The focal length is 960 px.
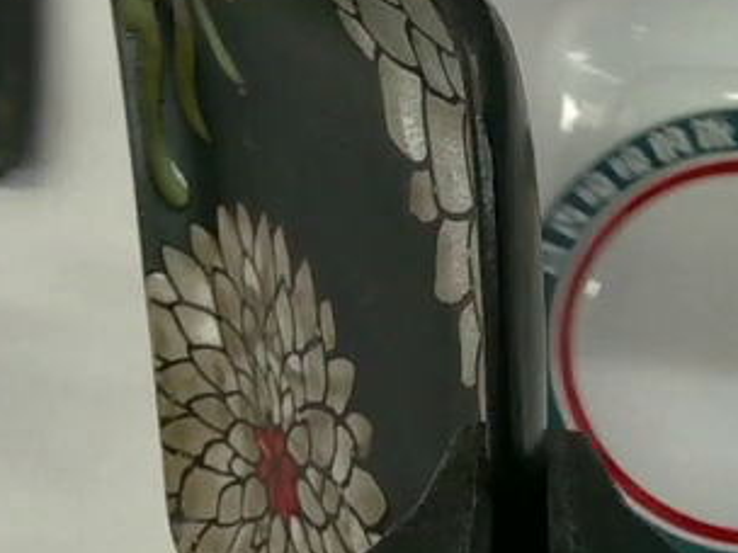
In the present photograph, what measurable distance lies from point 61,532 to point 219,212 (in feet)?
1.551

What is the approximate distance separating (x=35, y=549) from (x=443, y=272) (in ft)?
1.890

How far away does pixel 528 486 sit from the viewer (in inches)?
5.03

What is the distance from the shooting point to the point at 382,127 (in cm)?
17.3

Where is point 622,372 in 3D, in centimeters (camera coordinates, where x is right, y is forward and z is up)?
(11.4, 41.7, -4.3)

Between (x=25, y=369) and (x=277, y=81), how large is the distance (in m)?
0.498

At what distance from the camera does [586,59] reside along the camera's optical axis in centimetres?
43.7

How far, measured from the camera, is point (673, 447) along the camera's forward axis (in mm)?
406

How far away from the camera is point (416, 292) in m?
0.175

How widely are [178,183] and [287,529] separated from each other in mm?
90

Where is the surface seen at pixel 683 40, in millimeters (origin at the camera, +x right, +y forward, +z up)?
(139, 411, 106)

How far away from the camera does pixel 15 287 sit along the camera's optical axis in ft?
2.118

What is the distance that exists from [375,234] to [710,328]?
0.857 ft

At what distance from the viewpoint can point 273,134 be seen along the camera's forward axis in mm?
211

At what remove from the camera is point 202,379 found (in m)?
0.256

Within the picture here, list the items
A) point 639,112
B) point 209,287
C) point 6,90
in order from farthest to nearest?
point 6,90
point 639,112
point 209,287

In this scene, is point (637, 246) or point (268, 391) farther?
point (637, 246)

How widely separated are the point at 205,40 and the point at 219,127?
0.020 meters

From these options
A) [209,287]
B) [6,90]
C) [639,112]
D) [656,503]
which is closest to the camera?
[209,287]

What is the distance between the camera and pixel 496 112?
0.464 ft

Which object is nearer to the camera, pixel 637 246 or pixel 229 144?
pixel 229 144

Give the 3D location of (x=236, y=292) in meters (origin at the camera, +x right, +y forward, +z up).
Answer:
(-0.031, 0.242, -0.004)

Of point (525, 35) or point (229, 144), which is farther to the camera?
point (525, 35)
